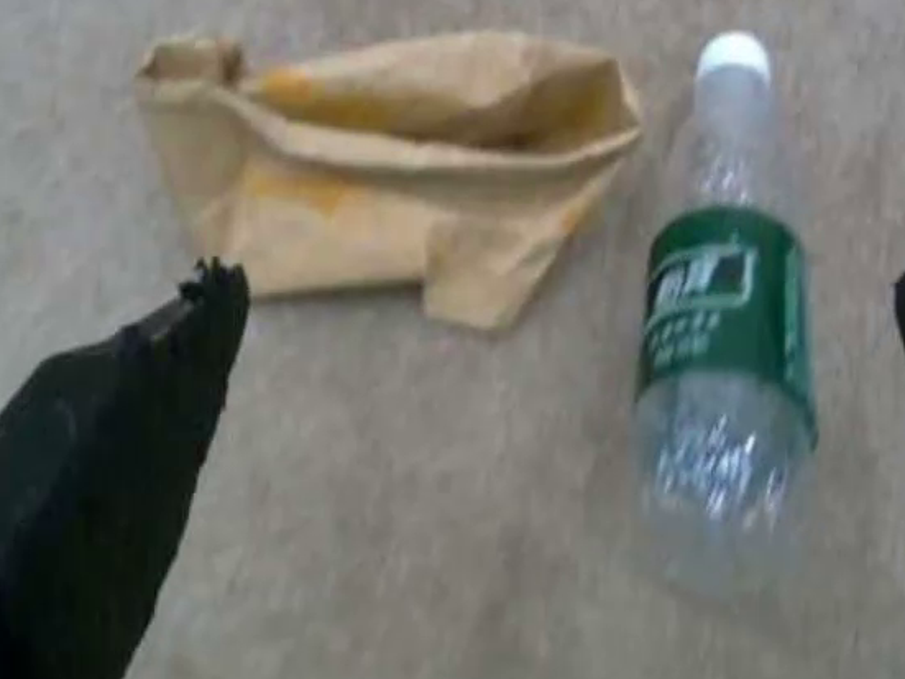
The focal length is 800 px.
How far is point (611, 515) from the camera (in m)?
0.292
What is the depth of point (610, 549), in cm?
28.6
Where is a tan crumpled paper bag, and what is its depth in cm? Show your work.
Position in the image: (386, 175)
Opposite edges: (168, 186), (613, 179)
Apparent size = sqrt((613 - 168)^2 + (186 - 179)^2) = 445 px
Real size: about 17.2 cm
Depth = focal length * real size / apparent size = 800 * 17.2 / 445 = 30.9 cm
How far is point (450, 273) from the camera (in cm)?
31.8
